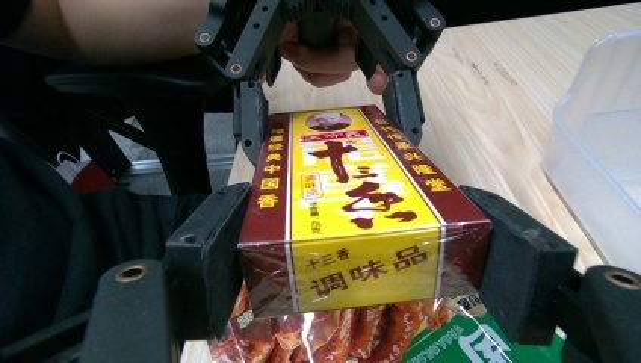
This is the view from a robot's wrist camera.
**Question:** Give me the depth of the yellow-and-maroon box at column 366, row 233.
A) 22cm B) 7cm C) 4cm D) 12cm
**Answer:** B

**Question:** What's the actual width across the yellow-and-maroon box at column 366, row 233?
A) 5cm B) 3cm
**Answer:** A

